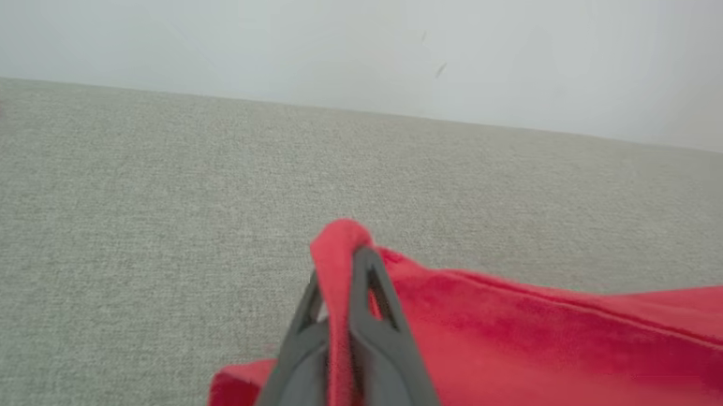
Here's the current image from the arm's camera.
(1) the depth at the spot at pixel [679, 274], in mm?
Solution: about 257 millimetres
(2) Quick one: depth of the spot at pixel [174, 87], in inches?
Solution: about 18.5 inches
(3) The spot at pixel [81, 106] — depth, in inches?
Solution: about 10.8 inches
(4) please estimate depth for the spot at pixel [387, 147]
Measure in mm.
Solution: about 307 millimetres
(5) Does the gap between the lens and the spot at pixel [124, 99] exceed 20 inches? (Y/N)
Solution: N
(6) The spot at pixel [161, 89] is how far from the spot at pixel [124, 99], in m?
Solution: about 0.182 metres
